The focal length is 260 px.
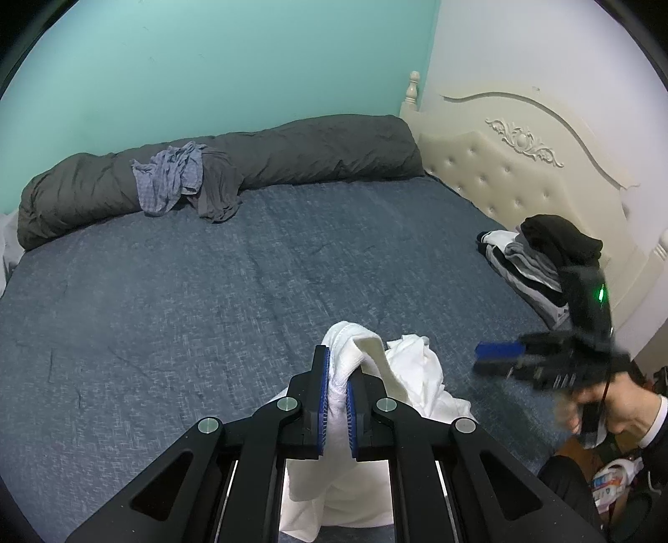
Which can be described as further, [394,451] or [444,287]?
[444,287]

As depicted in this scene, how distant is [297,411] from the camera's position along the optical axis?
0.278 feet

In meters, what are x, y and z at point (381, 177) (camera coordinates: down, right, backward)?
(-0.482, 0.213, -1.061)

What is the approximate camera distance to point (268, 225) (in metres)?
0.730

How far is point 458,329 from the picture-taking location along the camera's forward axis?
0.534 m

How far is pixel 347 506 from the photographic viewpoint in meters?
0.262

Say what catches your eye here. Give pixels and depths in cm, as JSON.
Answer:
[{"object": "blue bed", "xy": [209, 293], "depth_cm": 50.8}, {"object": "rolled grey blanket", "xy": [292, 159], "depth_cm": 86.8}]

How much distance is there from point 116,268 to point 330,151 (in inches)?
33.40

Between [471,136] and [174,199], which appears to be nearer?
[174,199]

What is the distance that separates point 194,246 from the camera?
24.04 inches

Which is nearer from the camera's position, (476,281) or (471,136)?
(476,281)

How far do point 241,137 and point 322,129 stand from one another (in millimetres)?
329

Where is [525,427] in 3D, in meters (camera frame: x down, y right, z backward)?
(0.284, 0.384, -0.351)

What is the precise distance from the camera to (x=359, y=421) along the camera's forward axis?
79mm

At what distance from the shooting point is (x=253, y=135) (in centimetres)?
85.2

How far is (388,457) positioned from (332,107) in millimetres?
1342

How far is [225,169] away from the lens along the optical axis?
751mm

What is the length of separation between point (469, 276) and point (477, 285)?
0.128 ft
